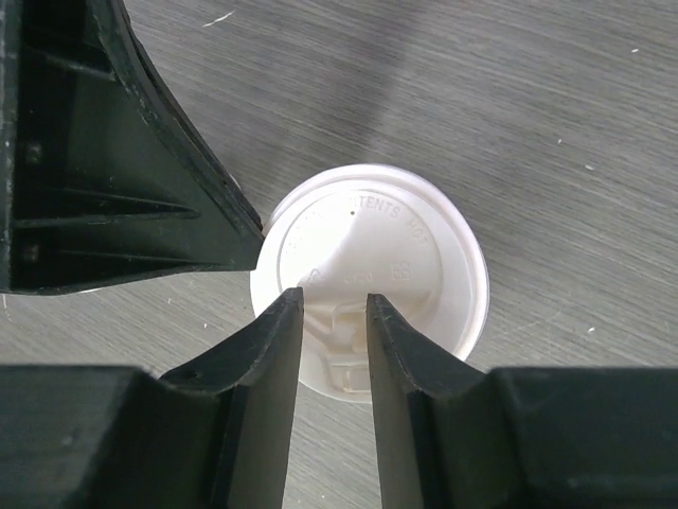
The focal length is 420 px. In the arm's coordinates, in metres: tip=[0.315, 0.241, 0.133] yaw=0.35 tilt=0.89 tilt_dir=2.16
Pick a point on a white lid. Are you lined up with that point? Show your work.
White lid: pixel (361, 230)
Going straight down, the gripper lands at: (332, 304)
Offset right in the image ≈ 0.011 m
Offset up in the image ≈ 0.026 m
Image right, in the arm's axes = (cos(yaw), sin(yaw)) = (cos(0.35), sin(0.35)) = (0.939, 0.343)
Image up, in the arm's axes = (-sin(yaw), cos(yaw)) = (-0.343, 0.939)
Move = offset right × image right + offset up × image up = 0.011 × (0.939, 0.343) + 0.026 × (-0.343, 0.939) = (0.001, 0.028) m
Target = tip + move = (0.315, 0.241) + (0.001, 0.028) = (0.316, 0.269) m
Length of the move = √(0.001² + 0.028²) = 0.028 m
Lined up (within 0.02 m)? 0.028 ≥ 0.02, so no
